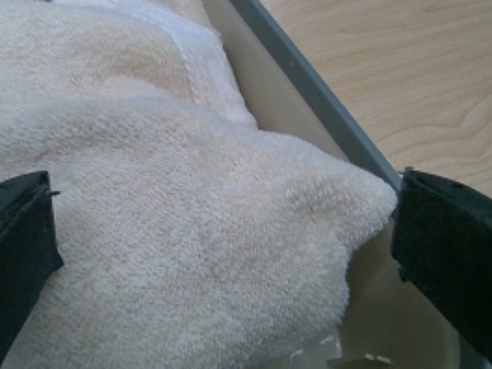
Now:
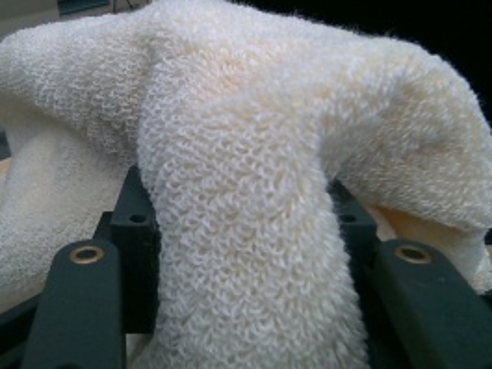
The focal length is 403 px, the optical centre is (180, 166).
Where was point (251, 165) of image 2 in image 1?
moved
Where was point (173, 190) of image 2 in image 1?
moved
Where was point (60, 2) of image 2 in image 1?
out of view
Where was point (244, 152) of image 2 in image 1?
moved
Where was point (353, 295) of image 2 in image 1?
moved
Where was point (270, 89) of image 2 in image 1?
moved
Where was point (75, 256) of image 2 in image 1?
on the gripper
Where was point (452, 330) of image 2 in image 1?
on the gripper
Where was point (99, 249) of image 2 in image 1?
on the gripper
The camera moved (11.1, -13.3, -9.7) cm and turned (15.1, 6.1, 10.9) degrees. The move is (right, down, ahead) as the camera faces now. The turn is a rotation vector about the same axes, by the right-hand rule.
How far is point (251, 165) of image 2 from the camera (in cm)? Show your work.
Same point in image 1: it moved, so can't triangulate
Depth ≈ 7.6 cm
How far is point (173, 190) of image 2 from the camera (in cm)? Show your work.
Same point in image 1: it moved, so can't triangulate
Depth ≈ 8.1 cm
